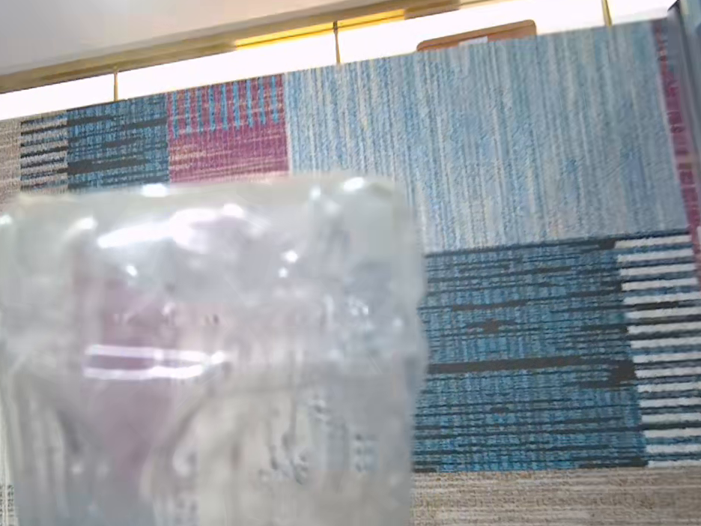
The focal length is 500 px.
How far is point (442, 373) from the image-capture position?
1.855ft

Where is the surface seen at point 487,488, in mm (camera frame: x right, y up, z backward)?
(132, -216, -550)

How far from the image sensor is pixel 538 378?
0.572 metres

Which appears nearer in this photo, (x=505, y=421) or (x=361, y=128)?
(x=505, y=421)

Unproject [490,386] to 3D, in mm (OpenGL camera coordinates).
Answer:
(136, -120, -567)

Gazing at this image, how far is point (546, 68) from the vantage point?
2.076 feet

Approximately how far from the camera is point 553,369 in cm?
57.5

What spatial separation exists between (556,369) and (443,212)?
0.611ft

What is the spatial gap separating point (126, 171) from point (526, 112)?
0.447 metres

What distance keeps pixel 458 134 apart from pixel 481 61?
3.15 inches

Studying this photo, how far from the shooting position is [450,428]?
1.825ft

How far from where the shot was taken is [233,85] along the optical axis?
23.80 inches

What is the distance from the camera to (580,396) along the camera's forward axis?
572 millimetres

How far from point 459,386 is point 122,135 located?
1.536 ft

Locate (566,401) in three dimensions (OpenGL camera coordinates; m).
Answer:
(0.205, -0.133, -0.570)

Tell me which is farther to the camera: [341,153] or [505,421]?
[341,153]

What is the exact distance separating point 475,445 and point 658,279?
0.234 metres

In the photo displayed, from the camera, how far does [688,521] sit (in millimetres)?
558

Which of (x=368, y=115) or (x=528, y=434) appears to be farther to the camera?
(x=368, y=115)

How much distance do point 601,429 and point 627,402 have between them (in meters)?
0.035

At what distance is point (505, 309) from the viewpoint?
58.2 centimetres
